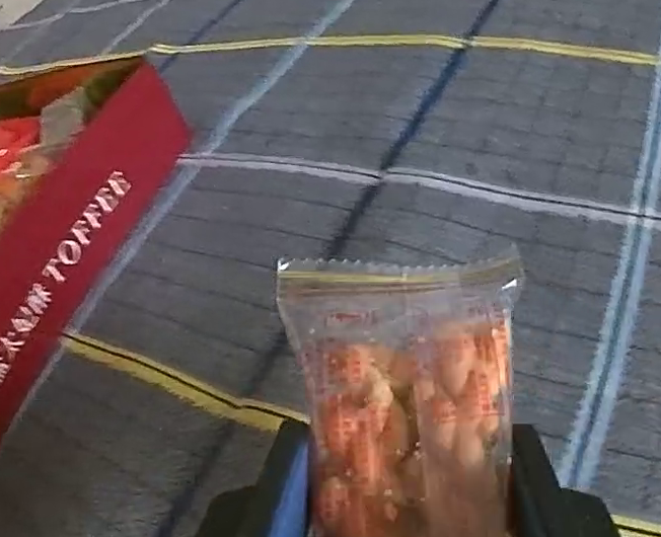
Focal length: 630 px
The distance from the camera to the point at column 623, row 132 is 0.226 m.
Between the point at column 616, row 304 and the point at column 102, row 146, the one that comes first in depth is the point at column 616, row 304.
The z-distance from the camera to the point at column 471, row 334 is 0.118 m.
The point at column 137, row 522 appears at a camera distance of 0.176 m.
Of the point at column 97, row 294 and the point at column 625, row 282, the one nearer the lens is the point at column 625, row 282.
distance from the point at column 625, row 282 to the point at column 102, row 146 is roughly 0.219 m
